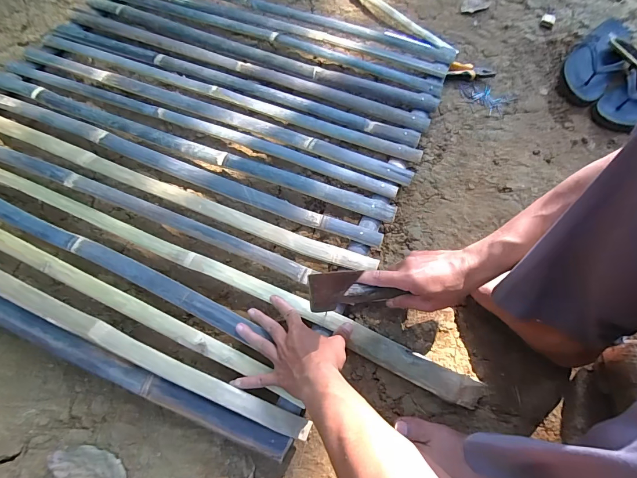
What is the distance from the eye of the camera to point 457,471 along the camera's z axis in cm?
42.4

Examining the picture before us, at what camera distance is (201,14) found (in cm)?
87.3

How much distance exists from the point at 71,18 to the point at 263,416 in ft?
3.493

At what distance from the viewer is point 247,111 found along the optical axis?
2.359 feet

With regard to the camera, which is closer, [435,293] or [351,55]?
[435,293]

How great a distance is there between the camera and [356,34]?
81.8 cm

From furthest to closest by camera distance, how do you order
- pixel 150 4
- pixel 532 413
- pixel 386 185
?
pixel 150 4 → pixel 386 185 → pixel 532 413

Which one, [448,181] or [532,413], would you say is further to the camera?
[448,181]

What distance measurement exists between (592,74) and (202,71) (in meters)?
0.869

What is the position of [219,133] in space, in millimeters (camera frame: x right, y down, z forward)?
(-194, -206, 678)

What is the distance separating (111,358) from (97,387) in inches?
3.21

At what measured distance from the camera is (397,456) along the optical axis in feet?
0.851

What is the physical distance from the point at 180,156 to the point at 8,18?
0.727 meters

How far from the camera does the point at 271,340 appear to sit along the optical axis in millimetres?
501

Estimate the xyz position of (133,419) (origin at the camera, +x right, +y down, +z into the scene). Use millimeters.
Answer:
(-278, 273, 509)

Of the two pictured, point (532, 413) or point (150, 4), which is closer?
point (532, 413)

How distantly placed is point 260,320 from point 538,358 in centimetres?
44.6

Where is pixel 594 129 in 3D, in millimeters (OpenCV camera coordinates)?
(615, -242, 744)

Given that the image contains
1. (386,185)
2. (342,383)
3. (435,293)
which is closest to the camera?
(342,383)

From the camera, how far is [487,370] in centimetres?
51.3

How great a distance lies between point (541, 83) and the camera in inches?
31.73

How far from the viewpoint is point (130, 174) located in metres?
0.645

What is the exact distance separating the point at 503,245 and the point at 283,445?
0.389 metres
